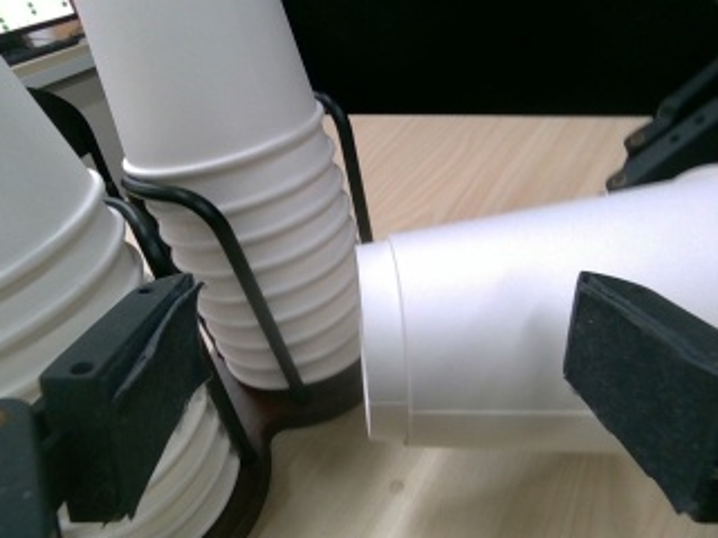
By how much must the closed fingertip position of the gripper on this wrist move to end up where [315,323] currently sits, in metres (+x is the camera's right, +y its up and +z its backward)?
(-0.024, -0.017, -0.107)

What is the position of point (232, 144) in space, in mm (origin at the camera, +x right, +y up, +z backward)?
(-46, 45, -175)

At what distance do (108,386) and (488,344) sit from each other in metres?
0.087

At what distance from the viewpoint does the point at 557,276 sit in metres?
0.125

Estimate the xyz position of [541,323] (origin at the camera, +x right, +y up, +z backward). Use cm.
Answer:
(4.4, -1.3, -12.1)

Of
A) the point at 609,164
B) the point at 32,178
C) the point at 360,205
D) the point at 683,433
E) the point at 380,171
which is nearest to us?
the point at 683,433

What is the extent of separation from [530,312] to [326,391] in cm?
13.9

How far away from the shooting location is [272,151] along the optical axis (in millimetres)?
181

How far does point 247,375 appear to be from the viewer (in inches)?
9.33

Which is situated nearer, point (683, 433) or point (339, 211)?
point (683, 433)

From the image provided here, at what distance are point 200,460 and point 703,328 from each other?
6.74 inches

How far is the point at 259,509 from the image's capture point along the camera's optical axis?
0.206m

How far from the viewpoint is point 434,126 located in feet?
1.711

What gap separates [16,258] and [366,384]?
9.4cm

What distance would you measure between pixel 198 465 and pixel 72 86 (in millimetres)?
1629

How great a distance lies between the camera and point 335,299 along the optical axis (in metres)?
0.225

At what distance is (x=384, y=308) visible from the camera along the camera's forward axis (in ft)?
0.415

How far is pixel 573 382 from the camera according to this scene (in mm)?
97

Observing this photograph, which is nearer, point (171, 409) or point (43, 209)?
point (171, 409)

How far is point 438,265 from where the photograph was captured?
13.0cm

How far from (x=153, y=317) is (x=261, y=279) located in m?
0.122

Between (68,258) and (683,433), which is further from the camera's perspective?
(68,258)

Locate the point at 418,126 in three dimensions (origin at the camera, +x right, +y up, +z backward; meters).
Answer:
(0.064, 0.154, -0.532)

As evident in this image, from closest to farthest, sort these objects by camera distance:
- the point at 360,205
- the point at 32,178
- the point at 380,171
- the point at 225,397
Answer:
the point at 32,178 < the point at 225,397 < the point at 360,205 < the point at 380,171

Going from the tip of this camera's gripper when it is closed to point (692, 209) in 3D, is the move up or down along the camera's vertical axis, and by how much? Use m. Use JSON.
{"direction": "up", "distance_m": 0.023}

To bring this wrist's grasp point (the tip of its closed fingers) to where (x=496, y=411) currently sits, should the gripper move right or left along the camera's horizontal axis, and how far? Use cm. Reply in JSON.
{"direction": "right", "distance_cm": 3.2}

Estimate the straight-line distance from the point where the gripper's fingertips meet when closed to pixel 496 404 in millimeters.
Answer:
43
